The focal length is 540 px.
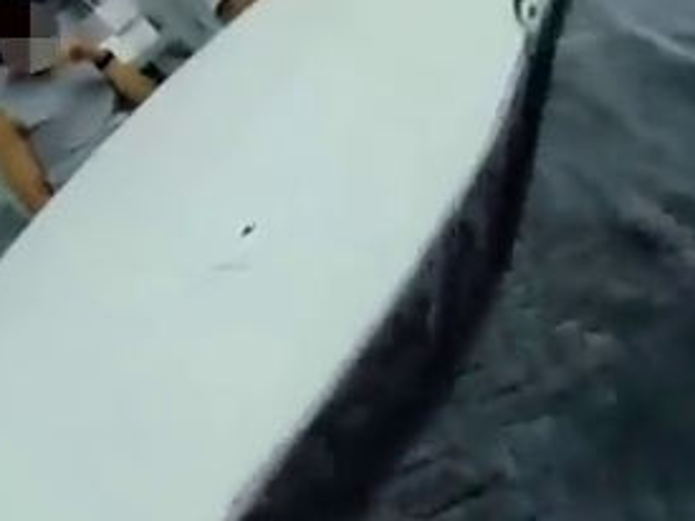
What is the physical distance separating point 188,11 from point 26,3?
0.609 m

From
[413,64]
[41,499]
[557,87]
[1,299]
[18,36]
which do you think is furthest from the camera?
[18,36]

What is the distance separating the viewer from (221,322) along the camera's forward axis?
30.6 cm

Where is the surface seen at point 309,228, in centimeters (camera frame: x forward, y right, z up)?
(33.5, -2.3, 2.0)

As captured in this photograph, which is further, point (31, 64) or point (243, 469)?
point (31, 64)

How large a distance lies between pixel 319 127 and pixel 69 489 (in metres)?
0.334

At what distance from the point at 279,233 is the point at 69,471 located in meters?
0.201

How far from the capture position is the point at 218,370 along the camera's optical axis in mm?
275

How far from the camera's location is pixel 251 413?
240mm

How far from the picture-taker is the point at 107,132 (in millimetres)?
1531

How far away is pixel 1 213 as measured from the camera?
176.8 cm

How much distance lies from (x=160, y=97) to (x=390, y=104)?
62.0 centimetres

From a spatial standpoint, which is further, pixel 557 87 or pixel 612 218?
pixel 557 87

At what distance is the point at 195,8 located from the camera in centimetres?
172.5

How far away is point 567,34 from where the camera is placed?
359 mm

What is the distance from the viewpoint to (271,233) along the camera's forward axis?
354 millimetres

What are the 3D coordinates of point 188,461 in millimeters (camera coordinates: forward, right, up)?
(233, -74, -96)

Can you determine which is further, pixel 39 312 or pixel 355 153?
pixel 39 312

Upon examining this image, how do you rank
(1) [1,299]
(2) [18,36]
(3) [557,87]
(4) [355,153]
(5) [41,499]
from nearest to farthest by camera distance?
(5) [41,499] < (3) [557,87] < (4) [355,153] < (1) [1,299] < (2) [18,36]

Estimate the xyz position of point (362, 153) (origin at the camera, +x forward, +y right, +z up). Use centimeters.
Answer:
(37.4, 1.3, 7.6)

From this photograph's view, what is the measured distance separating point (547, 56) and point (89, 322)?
1.318 feet

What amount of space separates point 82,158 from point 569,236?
1.594 m

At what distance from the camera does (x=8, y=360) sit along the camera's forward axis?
423 millimetres
